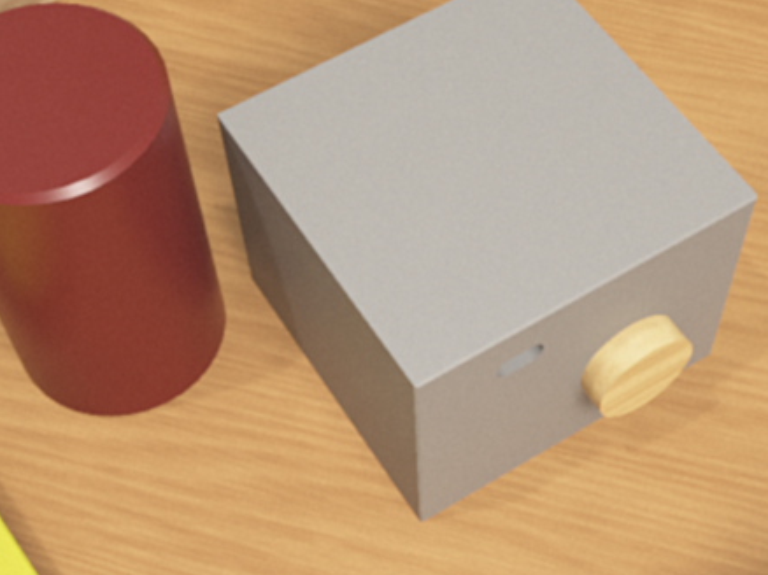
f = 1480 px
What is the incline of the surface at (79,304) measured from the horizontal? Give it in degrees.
Approx. 90°
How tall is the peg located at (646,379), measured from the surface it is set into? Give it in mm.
Approx. 7 millimetres
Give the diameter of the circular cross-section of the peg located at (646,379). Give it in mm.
Approx. 21 millimetres
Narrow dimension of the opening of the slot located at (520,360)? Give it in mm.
Approx. 5 millimetres
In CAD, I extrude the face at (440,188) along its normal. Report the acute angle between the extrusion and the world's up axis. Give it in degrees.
Approx. 0°
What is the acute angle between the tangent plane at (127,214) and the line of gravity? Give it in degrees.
Approx. 0°
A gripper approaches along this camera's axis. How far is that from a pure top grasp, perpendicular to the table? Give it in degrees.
Approx. 33°
